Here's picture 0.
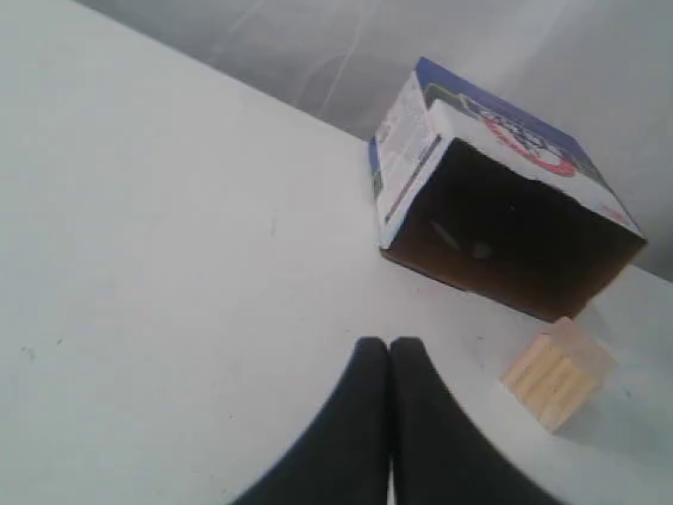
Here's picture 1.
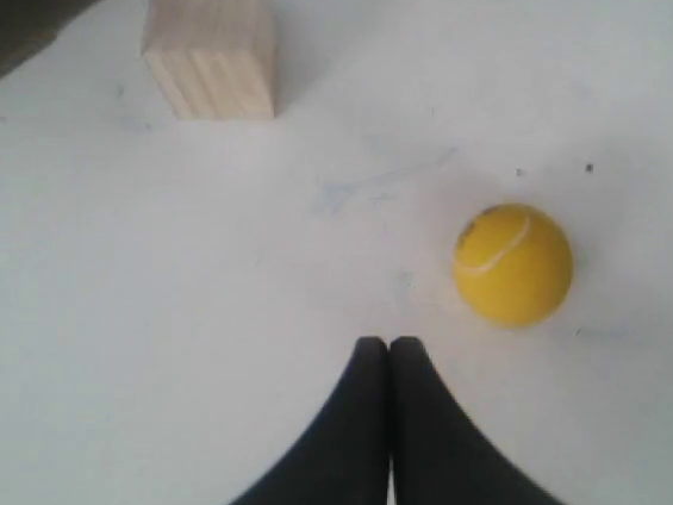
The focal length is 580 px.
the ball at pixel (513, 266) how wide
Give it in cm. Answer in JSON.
{"estimate_cm": 5.8}
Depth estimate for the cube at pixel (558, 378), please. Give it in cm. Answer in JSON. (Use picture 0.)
{"estimate_cm": 47.1}
